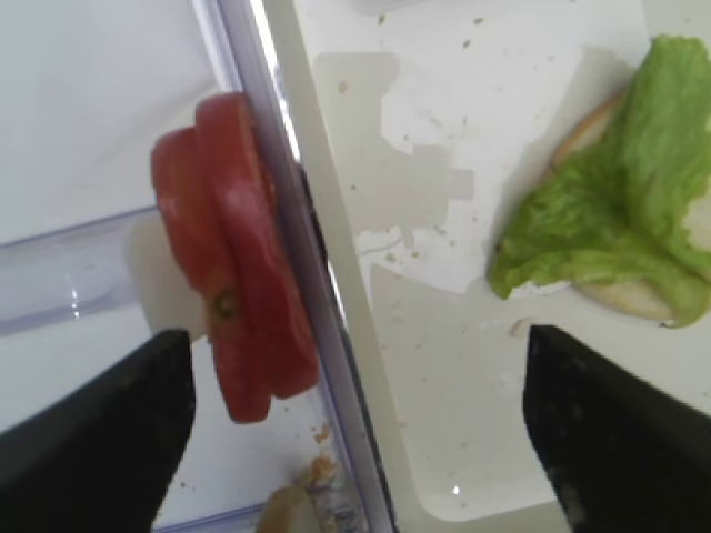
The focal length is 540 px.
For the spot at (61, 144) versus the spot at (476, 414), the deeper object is the spot at (476, 414).
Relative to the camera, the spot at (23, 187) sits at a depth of 0.199m.
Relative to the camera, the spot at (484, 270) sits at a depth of 0.210m.
